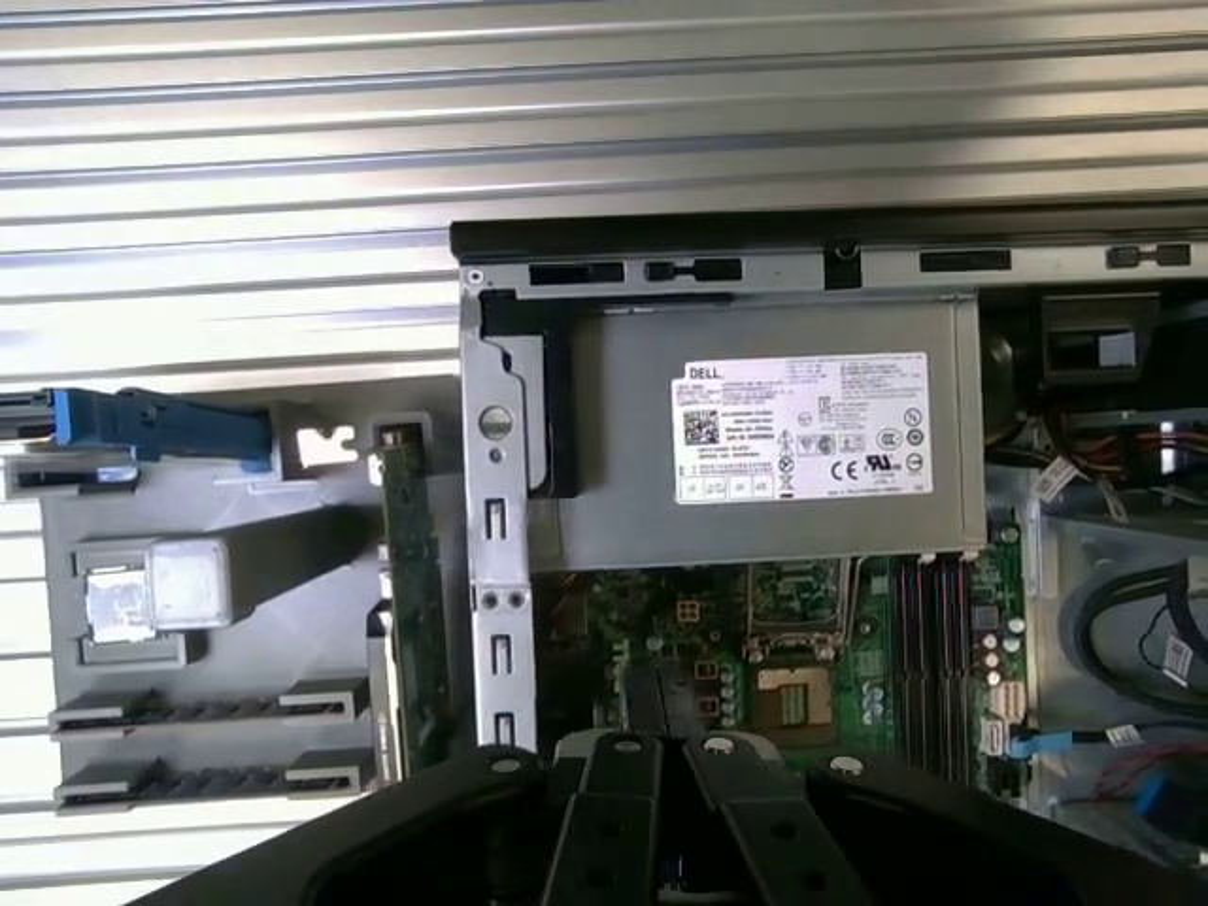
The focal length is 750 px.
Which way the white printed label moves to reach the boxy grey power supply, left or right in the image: left.
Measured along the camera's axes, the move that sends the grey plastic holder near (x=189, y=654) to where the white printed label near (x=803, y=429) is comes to 10.4 inches to the right, 4.1 inches up and 5.5 inches back.
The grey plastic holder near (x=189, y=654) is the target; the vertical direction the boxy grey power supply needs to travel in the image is down.
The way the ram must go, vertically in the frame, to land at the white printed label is up.
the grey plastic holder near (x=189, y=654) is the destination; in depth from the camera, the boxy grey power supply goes farther
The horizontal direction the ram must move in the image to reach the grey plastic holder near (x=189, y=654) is left.
